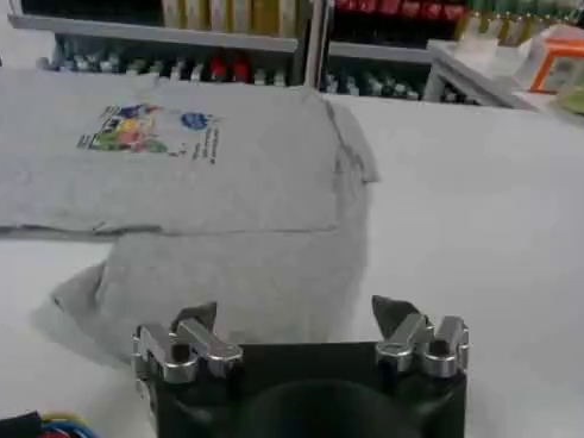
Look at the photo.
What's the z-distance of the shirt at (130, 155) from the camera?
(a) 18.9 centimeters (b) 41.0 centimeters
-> (b) 41.0 centimeters
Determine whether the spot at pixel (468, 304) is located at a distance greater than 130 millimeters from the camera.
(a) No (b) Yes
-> (b) Yes
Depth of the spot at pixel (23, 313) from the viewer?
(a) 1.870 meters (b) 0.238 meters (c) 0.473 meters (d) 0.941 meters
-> (b) 0.238 meters
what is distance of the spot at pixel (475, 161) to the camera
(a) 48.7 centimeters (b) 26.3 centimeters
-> (a) 48.7 centimeters
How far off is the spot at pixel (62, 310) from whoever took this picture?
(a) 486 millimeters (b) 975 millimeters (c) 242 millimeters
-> (c) 242 millimeters
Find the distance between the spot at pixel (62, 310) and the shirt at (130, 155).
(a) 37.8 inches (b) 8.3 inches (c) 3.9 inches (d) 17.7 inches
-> (b) 8.3 inches
